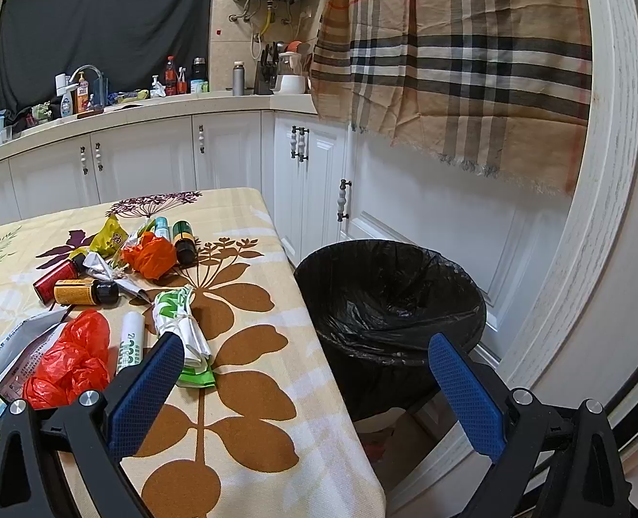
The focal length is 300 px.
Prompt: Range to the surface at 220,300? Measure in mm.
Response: 239

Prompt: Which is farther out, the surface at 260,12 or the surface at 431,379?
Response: surface at 260,12

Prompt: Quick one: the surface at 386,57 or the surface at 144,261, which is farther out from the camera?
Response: surface at 386,57

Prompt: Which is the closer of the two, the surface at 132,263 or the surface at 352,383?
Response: surface at 132,263

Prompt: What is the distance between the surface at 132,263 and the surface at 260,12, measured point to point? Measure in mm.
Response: 1738

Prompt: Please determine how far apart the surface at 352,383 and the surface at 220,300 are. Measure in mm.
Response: 181

